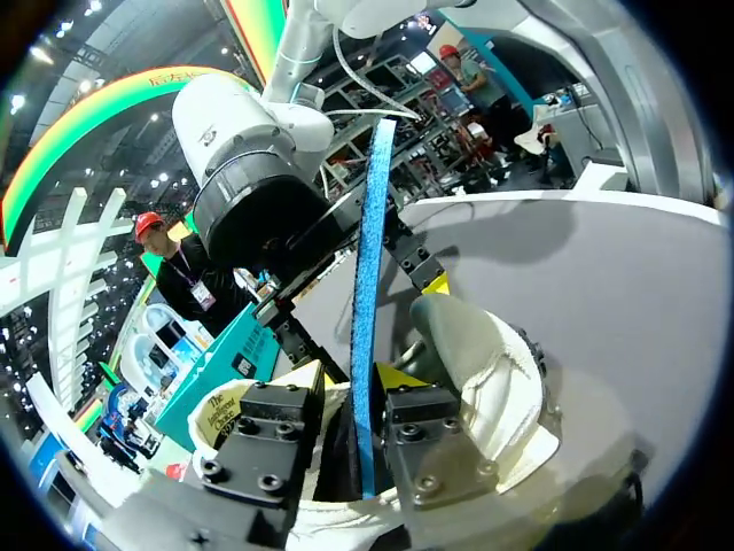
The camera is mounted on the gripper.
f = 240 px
Of the two, the spot at pixel (487, 354) and the spot at pixel (234, 108), the one nearest the camera is the spot at pixel (487, 354).
The distance between the lens and the spot at pixel (482, 367) is 3.1 inches.
The estimated depth of the spot at pixel (497, 357) from the camera is 3.2 inches.
The spot at pixel (461, 340) and the spot at pixel (302, 115) differ in depth, and the closer of them is the spot at pixel (461, 340).
As the crow flies, the spot at pixel (461, 340) to the spot at pixel (497, 357) is 0.7 inches.
The real-world distance between the spot at pixel (482, 367) and the spot at pixel (234, 108) is approximately 10.0 inches.
The z-distance from the camera to the spot at pixel (193, 279) is 45.0 inches.
The real-world distance between the spot at pixel (302, 115) and the spot at pixel (487, 354) is approximately 12.5 inches.
